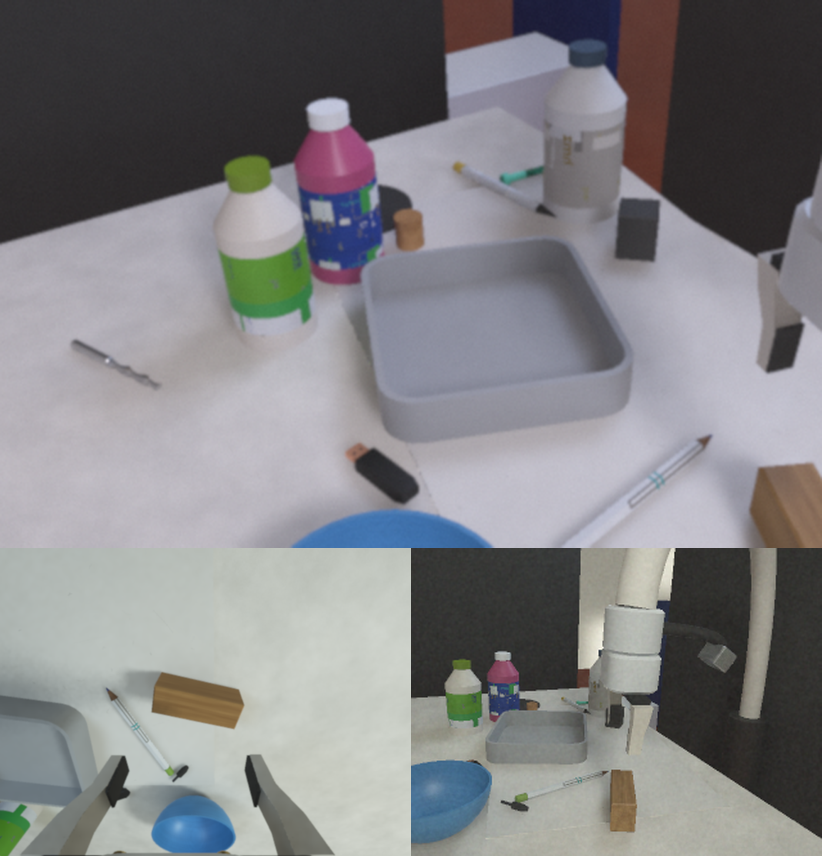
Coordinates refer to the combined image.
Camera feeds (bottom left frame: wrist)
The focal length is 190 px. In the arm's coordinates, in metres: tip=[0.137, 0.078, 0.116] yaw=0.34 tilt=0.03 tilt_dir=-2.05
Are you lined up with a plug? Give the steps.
Plug: pixel (181, 773)
Where the gripper would land: (191, 712)
Gap right in the picture: about -0.020 m
Gap up in the picture: about -0.120 m
Picture right, in the arm's axes = (cos(yaw), sin(yaw)) = (cos(0.34), sin(0.34)) = (0.943, 0.333)
Picture up, in the arm's axes = (-sin(yaw), cos(yaw)) = (-0.333, 0.943)
Move = gap right * picture right + gap up * picture up = -0.020 * (0.943, 0.333) + (-0.120) * (-0.333, 0.943) = (0.021, -0.120) m
Goal = tip + move = (0.137, 0.078) + (0.021, -0.120) = (0.158, -0.042) m
Distance to move = sqrt(0.021^2 + (-0.120)^2) = 0.122 m
Lined up (within 0.02 m)? 0.122 >= 0.02, so no
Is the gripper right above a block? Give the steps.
Block: pixel (197, 701)
Where the gripper would land: (191, 712)
Gap right in the picture: about 0.006 m
Gap up in the picture: about 0.013 m
Picture right, in the arm's axes = (cos(yaw), sin(yaw)) = (cos(0.34), sin(0.34)) = (0.943, 0.333)
Picture up, in the arm's axes = (-sin(yaw), cos(yaw)) = (-0.333, 0.943)
Move = gap right * picture right + gap up * picture up = 0.006 * (0.943, 0.333) + 0.013 * (-0.333, 0.943) = (0.001, 0.014) m
Goal = tip + move = (0.137, 0.078) + (0.001, 0.014) = (0.138, 0.092) m
Distance to move = sqrt(0.001^2 + 0.014^2) = 0.014 m
Lined up (within 0.02 m)? 0.014 < 0.02, so yes
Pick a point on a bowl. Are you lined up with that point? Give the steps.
Bowl: pixel (193, 827)
Where the gripper would land: (191, 712)
Gap right in the picture: about -0.007 m
Gap up in the picture: about -0.259 m
Picture right, in the arm's axes = (cos(yaw), sin(yaw)) = (cos(0.34), sin(0.34)) = (0.943, 0.333)
Picture up, in the arm's axes = (-sin(yaw), cos(yaw)) = (-0.333, 0.943)
Move = gap right * picture right + gap up * picture up = -0.007 * (0.943, 0.333) + (-0.259) * (-0.333, 0.943) = (0.080, -0.247) m
Goal = tip + move = (0.137, 0.078) + (0.080, -0.247) = (0.217, -0.169) m
Distance to move = sqrt(0.080^2 + (-0.247)^2) = 0.260 m
Lined up (within 0.02 m)? 0.260 >= 0.02, so no
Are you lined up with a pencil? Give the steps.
Pencil: pixel (139, 732)
Where the gripper would land: (191, 712)
Gap right in the picture: about -0.068 m
Gap up in the picture: about -0.047 m
Picture right, in the arm's axes = (cos(yaw), sin(yaw)) = (cos(0.34), sin(0.34)) = (0.943, 0.333)
Picture up, in the arm's axes = (-sin(yaw), cos(yaw)) = (-0.333, 0.943)
Move = gap right * picture right + gap up * picture up = -0.068 * (0.943, 0.333) + (-0.047) * (-0.333, 0.943) = (-0.048, -0.067) m
Goal = tip + move = (0.137, 0.078) + (-0.048, -0.067) = (0.089, 0.011) m
Distance to move = sqrt((-0.048)^2 + (-0.067)^2) = 0.082 m
Lined up (within 0.02 m)? 0.082 >= 0.02, so no
